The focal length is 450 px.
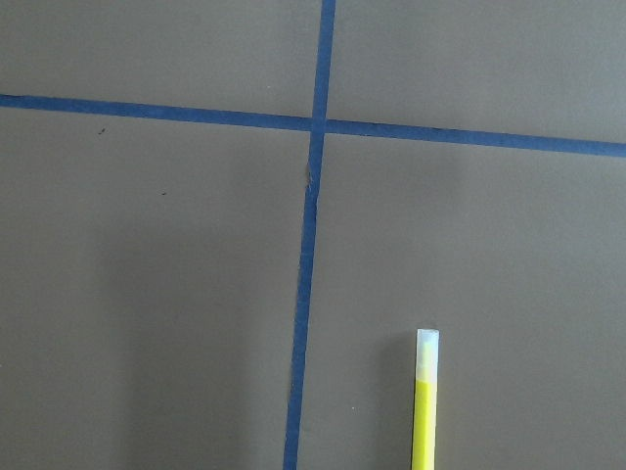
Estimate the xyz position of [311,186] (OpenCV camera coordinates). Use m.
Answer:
(-0.002, -0.035, 0.335)

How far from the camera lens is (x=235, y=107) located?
0.334 m

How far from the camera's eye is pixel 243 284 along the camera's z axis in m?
0.334

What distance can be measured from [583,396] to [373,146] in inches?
9.56

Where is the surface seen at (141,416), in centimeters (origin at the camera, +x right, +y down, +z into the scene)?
(-12.7, 13.5, 33.2)

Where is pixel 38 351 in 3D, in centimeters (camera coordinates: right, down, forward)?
(-20.3, 8.6, 33.2)

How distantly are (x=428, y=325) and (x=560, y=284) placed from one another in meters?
0.103

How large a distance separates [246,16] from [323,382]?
0.905 ft

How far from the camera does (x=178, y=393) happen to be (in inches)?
13.10

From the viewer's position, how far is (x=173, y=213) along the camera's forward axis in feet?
1.094

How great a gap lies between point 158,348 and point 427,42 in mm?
301

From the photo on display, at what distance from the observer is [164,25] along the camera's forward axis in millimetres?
333

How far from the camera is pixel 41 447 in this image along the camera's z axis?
0.332 meters

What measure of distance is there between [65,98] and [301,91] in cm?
17.5

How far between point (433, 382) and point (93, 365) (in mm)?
249

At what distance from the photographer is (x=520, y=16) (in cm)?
33.5

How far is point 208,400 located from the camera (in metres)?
0.333

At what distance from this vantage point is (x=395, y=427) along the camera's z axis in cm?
33.4
